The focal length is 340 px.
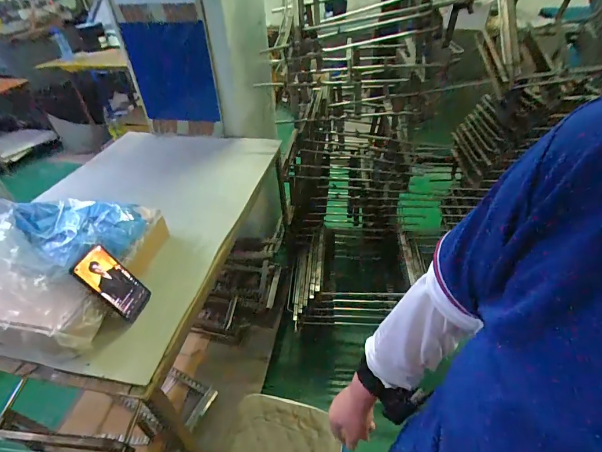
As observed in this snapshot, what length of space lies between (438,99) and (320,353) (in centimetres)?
120.8

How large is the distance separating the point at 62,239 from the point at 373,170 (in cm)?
124.3

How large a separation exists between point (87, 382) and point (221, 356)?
0.781 m

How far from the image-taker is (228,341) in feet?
4.696

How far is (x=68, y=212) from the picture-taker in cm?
73.1

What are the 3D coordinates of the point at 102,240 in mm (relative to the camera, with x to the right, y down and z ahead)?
(-402, 29, 696)

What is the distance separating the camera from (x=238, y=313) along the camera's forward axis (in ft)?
4.950

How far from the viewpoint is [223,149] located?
133.5cm

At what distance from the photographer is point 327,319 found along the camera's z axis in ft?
4.601

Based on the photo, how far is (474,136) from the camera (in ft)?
5.744

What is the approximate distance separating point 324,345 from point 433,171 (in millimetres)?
1020

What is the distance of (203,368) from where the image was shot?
4.312 feet

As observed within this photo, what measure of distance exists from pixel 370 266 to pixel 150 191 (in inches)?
43.75

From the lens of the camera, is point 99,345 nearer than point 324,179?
Yes

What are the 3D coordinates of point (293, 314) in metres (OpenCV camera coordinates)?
(-0.033, 0.374, 1.460)

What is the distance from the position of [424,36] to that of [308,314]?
1.160 meters

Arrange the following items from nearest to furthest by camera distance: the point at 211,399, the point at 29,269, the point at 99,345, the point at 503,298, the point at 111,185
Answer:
the point at 503,298, the point at 29,269, the point at 99,345, the point at 211,399, the point at 111,185

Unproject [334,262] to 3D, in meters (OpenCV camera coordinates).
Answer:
(0.172, 0.187, 1.779)

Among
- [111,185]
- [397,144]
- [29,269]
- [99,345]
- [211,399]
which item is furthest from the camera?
[397,144]

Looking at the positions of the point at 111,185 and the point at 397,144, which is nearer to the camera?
the point at 111,185

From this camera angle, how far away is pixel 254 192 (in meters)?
1.477

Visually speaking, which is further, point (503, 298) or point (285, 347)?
point (285, 347)

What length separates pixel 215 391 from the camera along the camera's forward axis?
1272 mm
